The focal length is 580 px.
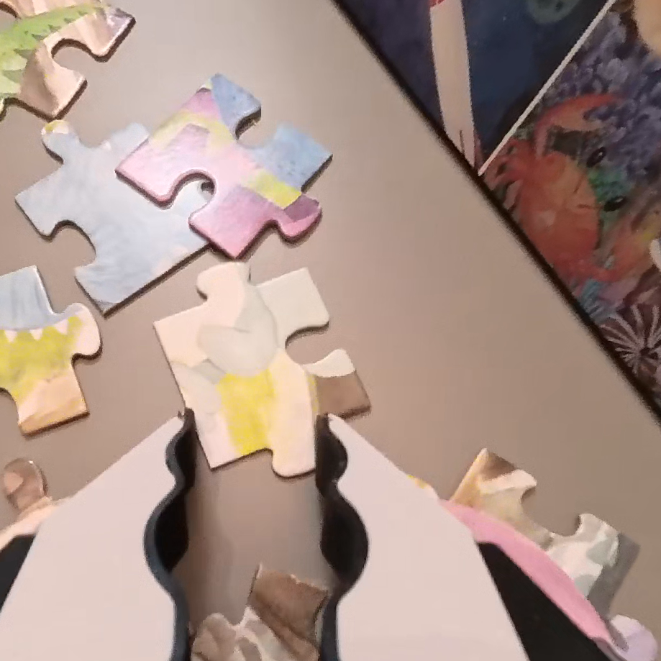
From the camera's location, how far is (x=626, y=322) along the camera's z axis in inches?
6.68

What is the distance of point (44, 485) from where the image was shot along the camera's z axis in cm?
13.7

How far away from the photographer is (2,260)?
0.165 meters

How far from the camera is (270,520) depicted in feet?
0.465

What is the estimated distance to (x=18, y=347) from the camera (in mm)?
152

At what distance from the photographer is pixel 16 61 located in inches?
7.65

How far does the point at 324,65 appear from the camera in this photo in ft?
0.689

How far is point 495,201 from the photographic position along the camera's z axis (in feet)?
0.640
